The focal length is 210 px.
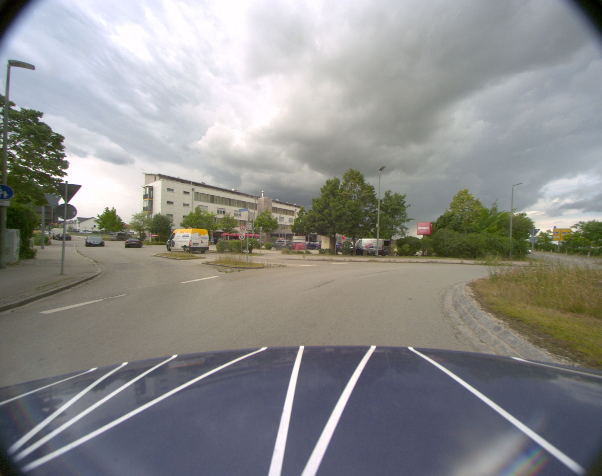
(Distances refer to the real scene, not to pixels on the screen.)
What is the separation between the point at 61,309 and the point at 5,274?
647cm

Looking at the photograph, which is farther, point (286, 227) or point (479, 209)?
point (286, 227)

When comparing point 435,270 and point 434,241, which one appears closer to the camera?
point 435,270

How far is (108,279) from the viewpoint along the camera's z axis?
8.33 m

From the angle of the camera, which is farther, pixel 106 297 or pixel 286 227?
pixel 286 227

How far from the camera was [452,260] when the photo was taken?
20251 millimetres

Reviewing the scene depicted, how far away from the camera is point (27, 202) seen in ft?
37.1

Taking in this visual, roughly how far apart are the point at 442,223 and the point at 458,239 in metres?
5.54

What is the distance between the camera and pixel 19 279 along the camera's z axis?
740cm

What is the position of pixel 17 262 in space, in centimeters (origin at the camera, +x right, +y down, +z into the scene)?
(-1410, 112, 1046)

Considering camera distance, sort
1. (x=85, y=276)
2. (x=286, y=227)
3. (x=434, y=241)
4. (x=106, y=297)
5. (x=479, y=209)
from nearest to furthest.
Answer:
(x=106, y=297) → (x=85, y=276) → (x=434, y=241) → (x=479, y=209) → (x=286, y=227)

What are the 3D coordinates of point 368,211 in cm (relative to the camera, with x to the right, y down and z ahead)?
(729, -318, 2315)

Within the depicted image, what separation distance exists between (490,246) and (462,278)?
673 inches

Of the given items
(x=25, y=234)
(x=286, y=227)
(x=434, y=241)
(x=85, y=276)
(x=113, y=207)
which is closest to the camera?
(x=85, y=276)

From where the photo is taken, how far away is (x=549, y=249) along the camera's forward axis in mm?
60714

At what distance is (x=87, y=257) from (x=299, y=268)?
16070mm

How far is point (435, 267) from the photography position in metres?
15.1

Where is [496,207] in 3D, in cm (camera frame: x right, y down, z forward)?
(2287, -387, 2492)

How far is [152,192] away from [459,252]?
57210 mm

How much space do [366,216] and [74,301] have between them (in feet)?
66.2

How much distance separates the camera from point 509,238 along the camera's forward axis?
22788mm

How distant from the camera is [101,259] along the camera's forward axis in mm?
14689

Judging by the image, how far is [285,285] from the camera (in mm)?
7629
